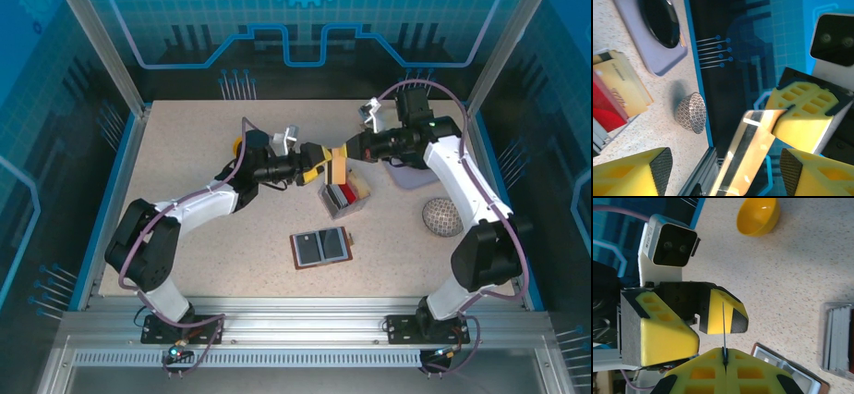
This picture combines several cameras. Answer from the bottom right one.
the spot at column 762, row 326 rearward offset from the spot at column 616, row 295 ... 169 millimetres
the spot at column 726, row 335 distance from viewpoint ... 451 millimetres
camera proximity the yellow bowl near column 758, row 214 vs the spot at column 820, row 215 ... The spot at column 820, row 215
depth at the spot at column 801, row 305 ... 315 millimetres
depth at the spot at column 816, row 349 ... 284 millimetres
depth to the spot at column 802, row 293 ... 317 millimetres
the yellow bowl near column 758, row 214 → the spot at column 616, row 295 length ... 370 millimetres
